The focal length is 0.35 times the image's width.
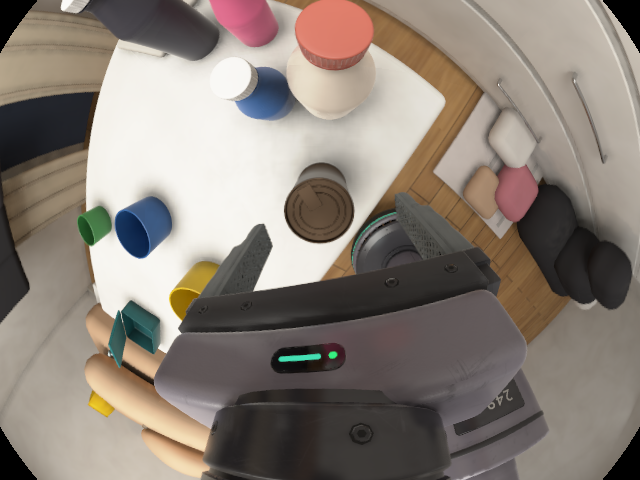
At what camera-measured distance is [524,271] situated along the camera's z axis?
4.046 feet

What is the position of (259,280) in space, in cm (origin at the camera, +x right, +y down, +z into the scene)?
(-10.6, 7.1, 37.9)

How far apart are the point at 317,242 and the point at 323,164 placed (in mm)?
108

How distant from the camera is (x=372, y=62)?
12.1cm

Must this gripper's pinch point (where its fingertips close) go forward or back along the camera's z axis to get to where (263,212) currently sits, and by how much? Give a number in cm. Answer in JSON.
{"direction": "forward", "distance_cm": 13.4}

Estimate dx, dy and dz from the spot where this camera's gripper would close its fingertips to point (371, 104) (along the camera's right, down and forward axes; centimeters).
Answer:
(5.7, -15.7, 5.8)

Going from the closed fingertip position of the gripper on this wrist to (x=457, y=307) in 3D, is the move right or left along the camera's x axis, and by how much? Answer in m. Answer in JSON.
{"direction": "right", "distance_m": 0.027}

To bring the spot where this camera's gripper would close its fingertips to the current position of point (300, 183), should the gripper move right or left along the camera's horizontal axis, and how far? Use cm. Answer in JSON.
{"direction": "left", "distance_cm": 2.7}

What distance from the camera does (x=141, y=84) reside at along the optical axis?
0.701 feet

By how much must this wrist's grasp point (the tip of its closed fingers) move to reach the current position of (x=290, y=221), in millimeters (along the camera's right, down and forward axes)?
(-38, -2, 35)

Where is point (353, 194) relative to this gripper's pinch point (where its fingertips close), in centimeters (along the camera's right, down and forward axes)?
(3.7, -4.7, 11.8)

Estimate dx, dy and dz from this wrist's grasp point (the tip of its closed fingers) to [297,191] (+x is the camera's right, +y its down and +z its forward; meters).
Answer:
(-0.030, -0.029, 0.018)

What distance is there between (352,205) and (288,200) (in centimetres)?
6.1

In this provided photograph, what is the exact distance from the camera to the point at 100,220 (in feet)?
0.972

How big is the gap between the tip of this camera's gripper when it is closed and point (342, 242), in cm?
15.7

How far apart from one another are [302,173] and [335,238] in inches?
3.76

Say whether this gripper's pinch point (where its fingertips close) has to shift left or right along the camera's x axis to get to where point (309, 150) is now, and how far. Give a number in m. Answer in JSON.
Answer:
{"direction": "left", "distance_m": 0.023}

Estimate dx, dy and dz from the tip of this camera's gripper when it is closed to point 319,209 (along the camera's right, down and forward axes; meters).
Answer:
(-0.009, -0.013, 0.028)

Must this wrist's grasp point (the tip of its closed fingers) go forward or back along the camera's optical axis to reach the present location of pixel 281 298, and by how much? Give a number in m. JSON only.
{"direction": "back", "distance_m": 0.111}

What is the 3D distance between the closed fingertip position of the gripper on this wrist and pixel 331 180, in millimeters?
39
